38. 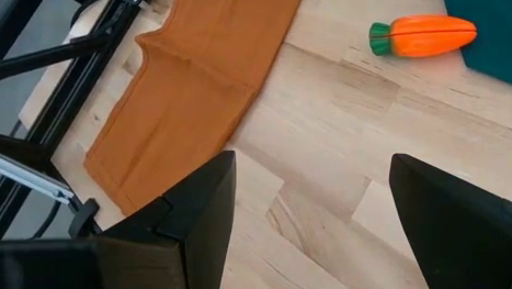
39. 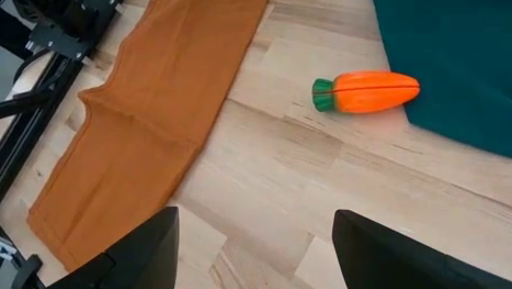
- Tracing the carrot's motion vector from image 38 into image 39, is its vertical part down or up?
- Down.
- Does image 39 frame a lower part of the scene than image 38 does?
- No.
